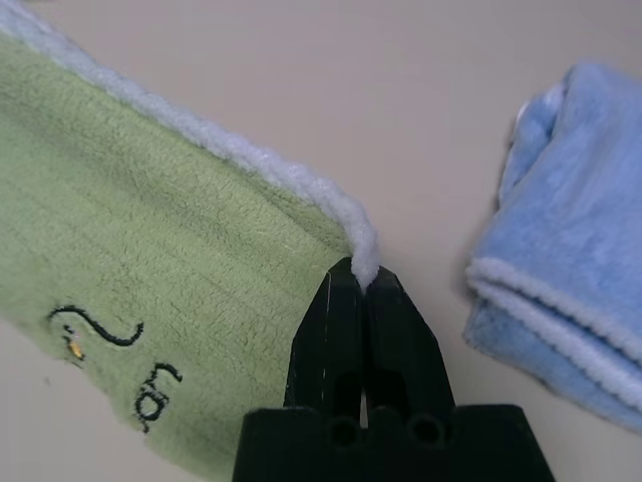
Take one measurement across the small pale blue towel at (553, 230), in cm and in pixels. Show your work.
Real size ≈ 15.7 cm
Endpoints: (553, 87), (553, 391)
Apparent size = 391 − 87 = 304 px
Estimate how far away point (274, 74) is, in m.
0.225
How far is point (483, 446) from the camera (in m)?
0.062
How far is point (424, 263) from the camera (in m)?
0.196
